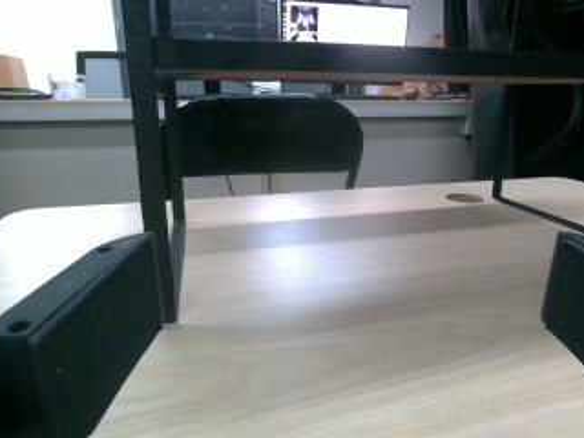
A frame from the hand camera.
Input: Find the distance between the point at x=99, y=114 and the camera.
Output: 1.34m
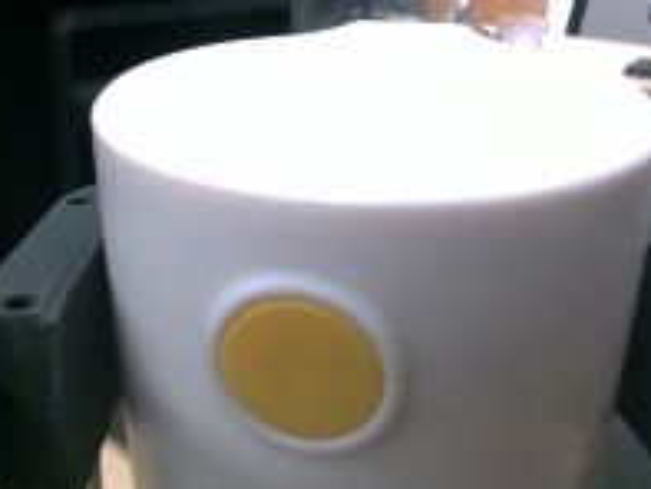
Input: Find the distance between the point at x=289, y=427 and the camera.
Output: 0.07m
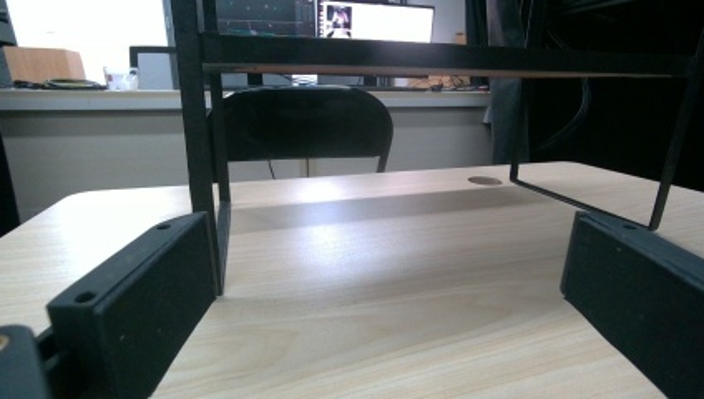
Input: Find the distance between the point at x=691, y=150 and the camera.
Output: 1.08m
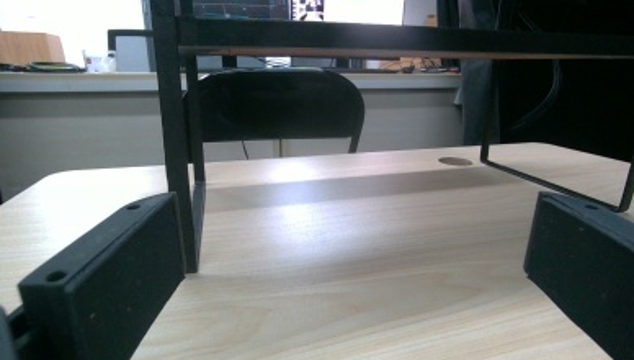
Input: Find the distance between the point at x=58, y=161 and the camera.
Output: 1.29m
